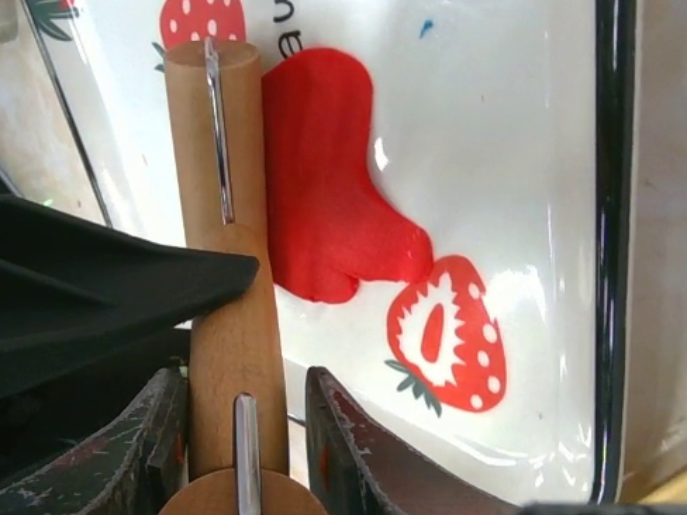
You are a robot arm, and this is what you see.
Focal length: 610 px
1. Say how much deeper the point at (292,147) sits than the point at (548,62). In mm, please.
69 mm
2. The point at (158,6) vs the point at (100,92), which is nearer the lens?
The point at (158,6)
3. What's the distance from my viewpoint to the point at (660,280)? In mm, please.
148 mm
